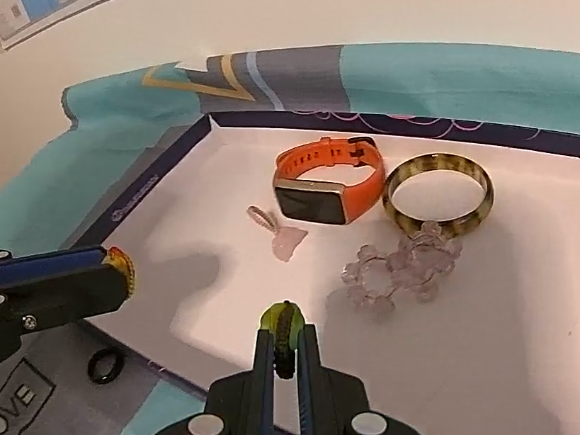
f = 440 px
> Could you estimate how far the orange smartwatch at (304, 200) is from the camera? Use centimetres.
around 23.8 centimetres
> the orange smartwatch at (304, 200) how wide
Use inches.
around 2.4 inches
